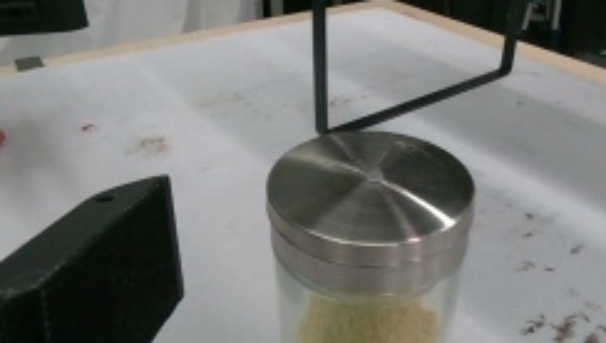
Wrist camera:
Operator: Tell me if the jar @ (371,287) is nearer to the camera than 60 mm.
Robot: No.
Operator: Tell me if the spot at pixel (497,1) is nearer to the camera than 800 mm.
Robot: No.
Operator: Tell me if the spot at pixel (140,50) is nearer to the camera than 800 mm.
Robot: Yes.
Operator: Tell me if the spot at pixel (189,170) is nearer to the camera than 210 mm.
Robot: No.
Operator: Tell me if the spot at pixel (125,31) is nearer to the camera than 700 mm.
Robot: No.
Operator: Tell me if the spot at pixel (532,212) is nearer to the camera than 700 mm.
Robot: Yes.
